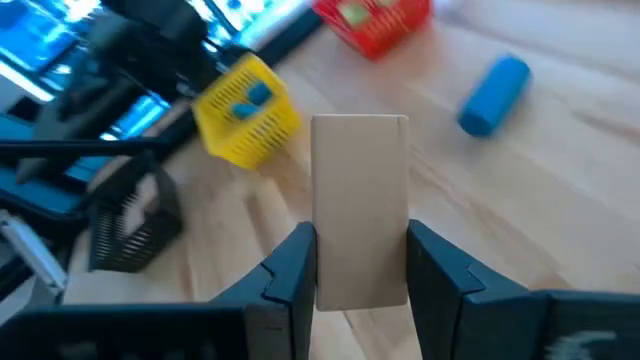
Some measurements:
[request] Looking at this photo, what's the depth of the spot at 466,136?
[reply] 28.0 cm.
[request] How far away does the spot at 133,294 sit from the point where this was shot?
[reply] 38.9 cm.
[request] How far from the camera would you say the spot at 333,133 is?
[reply] 9.9 cm.
[request] depth from camera for the spot at 374,338
[reply] 22.6 cm.
[request] I'd like the distance from the camera to the spot at 487,296.
[reply] 6.0 cm.
[request] How distant is the spot at 374,338 from the spot at 609,337?
[reply] 21.0 cm.
[request] depth check: the spot at 609,337 vs the spot at 321,242, which is farther
[reply] The spot at 321,242.
